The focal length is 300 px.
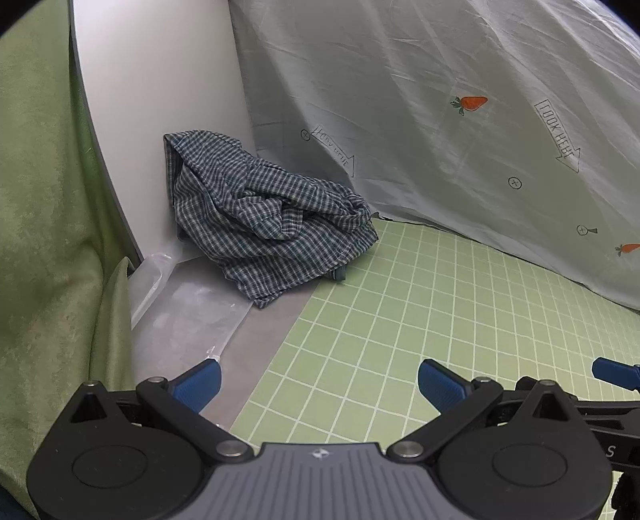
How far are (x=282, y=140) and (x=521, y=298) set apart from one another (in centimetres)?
58.8

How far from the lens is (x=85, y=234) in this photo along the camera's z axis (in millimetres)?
342

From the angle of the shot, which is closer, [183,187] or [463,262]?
[183,187]

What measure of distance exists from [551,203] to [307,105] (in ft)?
1.73

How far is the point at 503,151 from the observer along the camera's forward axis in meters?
0.44

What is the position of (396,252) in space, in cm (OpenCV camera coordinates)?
(13.2, -6.2, 52.9)

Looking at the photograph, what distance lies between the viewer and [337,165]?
0.58 metres

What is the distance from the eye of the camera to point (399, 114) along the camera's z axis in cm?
48.7

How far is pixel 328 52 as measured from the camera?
0.45 meters

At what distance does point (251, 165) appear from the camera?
17.25 inches

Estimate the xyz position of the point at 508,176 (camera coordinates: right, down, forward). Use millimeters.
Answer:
(355, -212, 466)

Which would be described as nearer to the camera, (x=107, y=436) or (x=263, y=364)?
(x=107, y=436)

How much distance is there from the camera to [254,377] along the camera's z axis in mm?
336

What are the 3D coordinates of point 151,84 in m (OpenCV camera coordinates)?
(-0.271, -0.318, 0.331)

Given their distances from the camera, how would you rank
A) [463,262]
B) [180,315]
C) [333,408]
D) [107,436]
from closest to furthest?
[107,436] < [333,408] < [180,315] < [463,262]

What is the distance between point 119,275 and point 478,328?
0.53 m

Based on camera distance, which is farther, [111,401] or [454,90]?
[454,90]

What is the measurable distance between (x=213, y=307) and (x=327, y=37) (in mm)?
531

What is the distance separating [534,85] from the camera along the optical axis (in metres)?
0.32

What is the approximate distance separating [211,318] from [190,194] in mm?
195

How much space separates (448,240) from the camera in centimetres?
57.2

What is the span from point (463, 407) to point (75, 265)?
0.49m

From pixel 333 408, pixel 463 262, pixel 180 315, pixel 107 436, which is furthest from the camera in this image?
pixel 463 262
